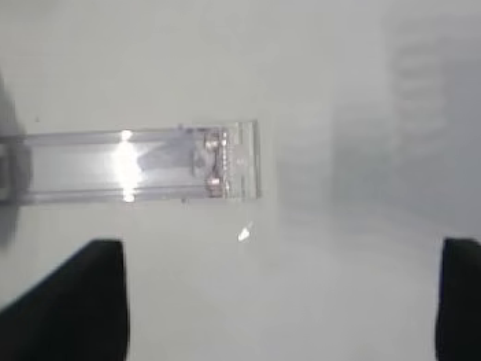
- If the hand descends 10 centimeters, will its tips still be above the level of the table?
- Yep.
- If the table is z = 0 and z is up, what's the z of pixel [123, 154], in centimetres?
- It's 0.0 centimeters up.
